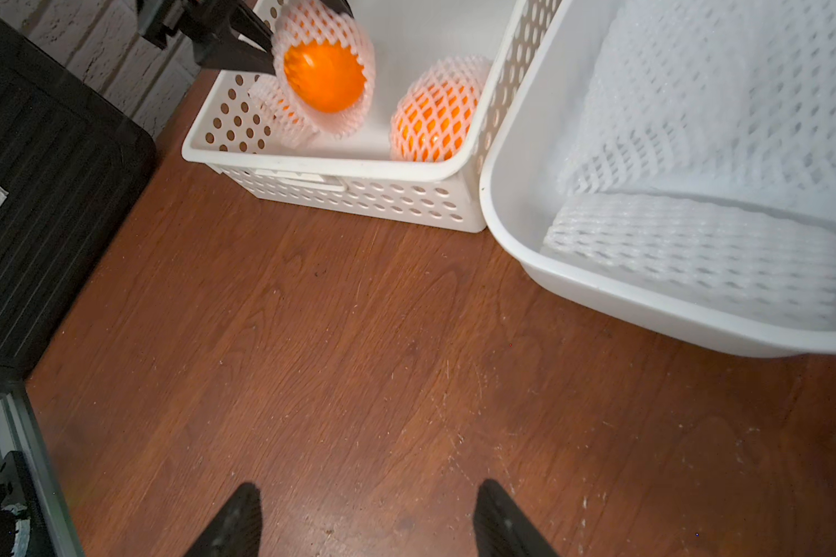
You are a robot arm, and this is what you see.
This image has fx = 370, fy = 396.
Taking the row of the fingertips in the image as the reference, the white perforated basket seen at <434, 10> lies above it.
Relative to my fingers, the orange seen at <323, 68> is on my left.
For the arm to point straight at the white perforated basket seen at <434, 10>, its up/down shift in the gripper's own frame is 0.148 m up.
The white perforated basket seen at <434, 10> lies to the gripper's right.
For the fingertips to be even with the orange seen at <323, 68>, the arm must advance 0.205 m.
